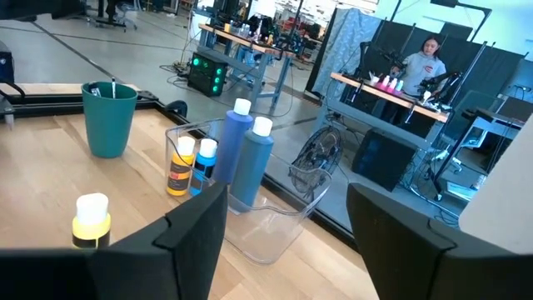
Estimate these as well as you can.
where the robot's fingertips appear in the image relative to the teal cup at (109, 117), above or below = below
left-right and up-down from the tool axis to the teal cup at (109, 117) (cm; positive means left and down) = [+27.6, +5.6]
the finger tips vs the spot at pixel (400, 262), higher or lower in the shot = higher
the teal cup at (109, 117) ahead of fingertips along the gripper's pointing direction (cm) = 34.9
